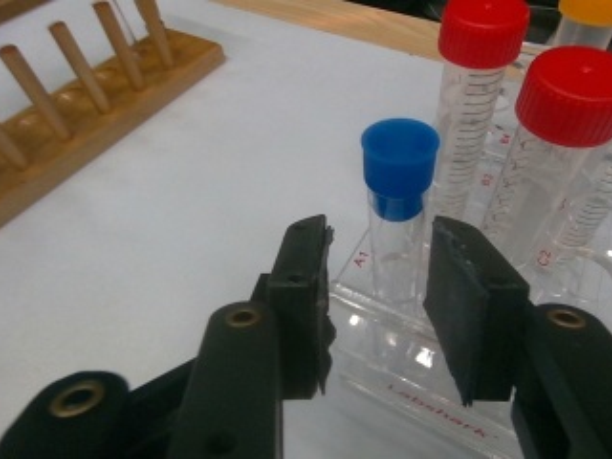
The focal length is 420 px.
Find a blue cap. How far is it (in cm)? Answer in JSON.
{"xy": [398, 140], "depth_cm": 8.7}
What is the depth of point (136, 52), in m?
0.322
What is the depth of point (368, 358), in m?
0.145
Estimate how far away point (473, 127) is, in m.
0.121
